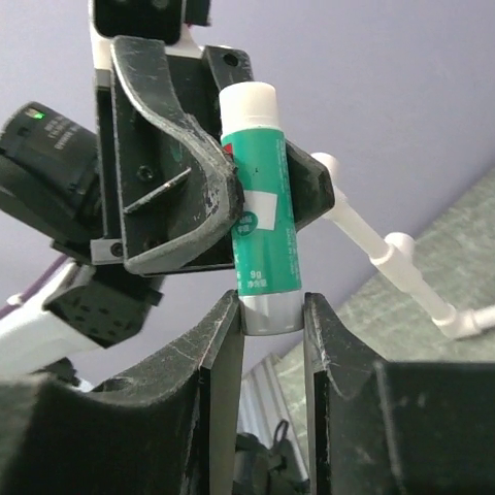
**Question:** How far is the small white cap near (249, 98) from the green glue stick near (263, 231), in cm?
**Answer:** 4.0

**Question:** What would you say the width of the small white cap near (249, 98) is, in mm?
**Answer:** 17

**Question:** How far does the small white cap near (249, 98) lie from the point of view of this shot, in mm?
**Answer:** 133

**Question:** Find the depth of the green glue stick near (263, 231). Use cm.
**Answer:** 12.9

